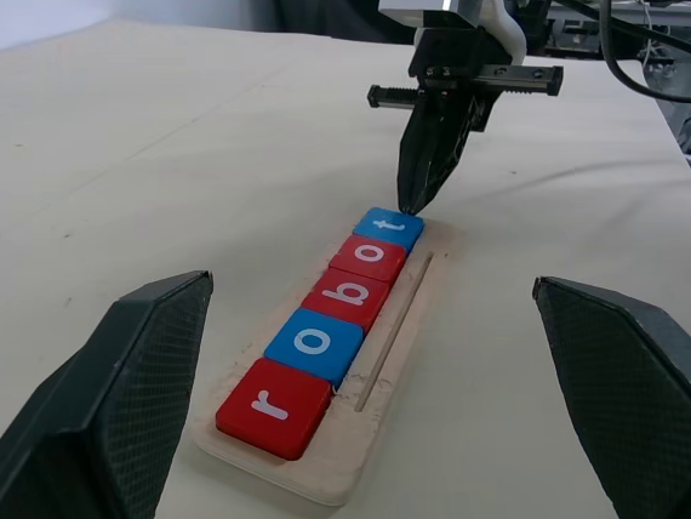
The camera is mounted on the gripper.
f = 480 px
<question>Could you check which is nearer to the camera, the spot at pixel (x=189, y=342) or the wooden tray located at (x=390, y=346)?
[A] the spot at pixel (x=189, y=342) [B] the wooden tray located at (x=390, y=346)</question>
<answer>A</answer>
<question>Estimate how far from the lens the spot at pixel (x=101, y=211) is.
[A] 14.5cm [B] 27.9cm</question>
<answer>B</answer>
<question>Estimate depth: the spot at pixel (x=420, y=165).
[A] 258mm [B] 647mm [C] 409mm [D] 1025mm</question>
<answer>A</answer>
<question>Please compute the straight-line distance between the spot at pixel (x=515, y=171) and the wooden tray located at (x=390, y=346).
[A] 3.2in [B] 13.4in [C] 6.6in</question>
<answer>C</answer>
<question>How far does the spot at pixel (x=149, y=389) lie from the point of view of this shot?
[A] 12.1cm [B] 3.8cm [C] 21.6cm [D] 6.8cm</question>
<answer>D</answer>
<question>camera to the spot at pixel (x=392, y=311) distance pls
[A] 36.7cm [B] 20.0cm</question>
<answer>B</answer>
